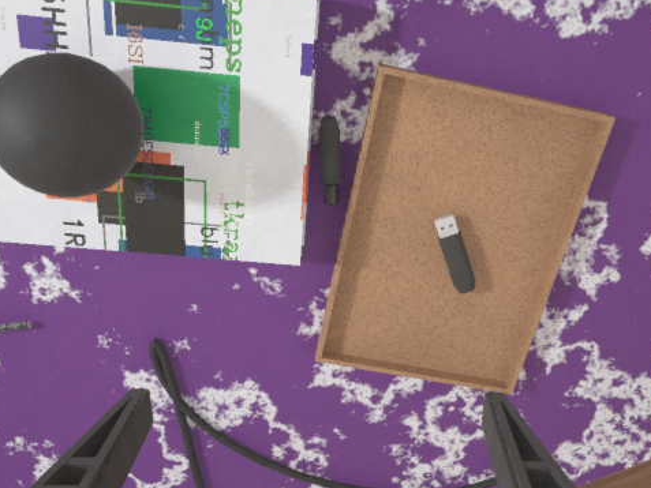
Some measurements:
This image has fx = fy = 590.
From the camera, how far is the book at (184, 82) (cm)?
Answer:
around 30.5 cm
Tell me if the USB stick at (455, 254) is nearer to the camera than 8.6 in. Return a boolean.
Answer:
false
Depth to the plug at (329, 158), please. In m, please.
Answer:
around 0.336 m
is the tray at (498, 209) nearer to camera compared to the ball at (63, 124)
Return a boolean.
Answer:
false
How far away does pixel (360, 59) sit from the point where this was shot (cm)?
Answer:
around 32.4 cm
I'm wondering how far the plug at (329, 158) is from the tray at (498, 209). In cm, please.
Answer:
around 10.8 cm
